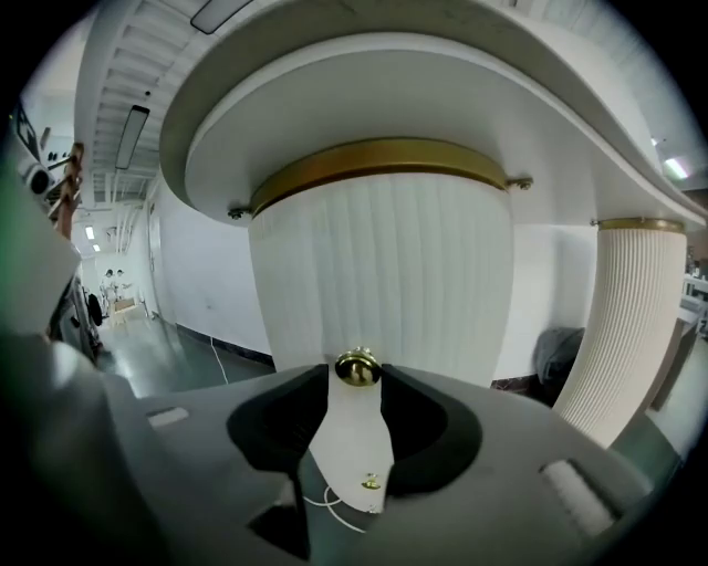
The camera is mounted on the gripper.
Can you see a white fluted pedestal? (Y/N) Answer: Y
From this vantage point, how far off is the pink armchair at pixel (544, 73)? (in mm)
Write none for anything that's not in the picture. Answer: none
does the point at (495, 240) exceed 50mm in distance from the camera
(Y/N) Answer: Y
